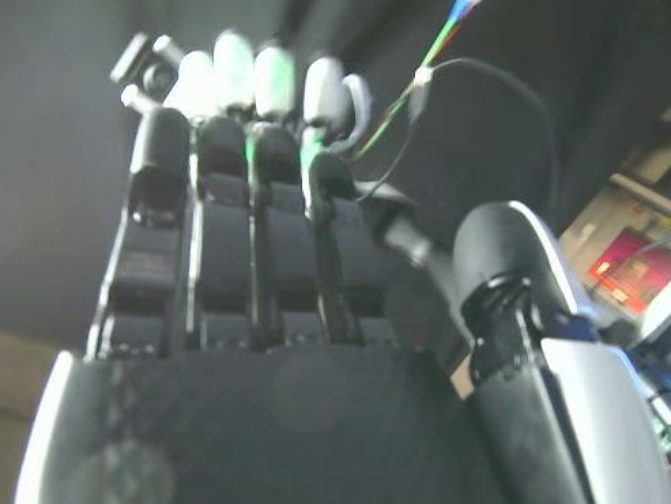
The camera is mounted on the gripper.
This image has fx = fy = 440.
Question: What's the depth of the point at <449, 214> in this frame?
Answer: 110.7 cm.

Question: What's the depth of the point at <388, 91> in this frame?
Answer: 94.7 cm.

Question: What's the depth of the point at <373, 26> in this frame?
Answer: 88.0 cm.

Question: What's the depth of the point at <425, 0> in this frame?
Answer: 86.9 cm.

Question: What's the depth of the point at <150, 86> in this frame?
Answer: 37.1 cm.

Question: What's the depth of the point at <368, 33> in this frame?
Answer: 88.4 cm.

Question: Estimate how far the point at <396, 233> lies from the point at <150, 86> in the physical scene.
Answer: 39.5 cm.

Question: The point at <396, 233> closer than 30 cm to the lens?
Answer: No.

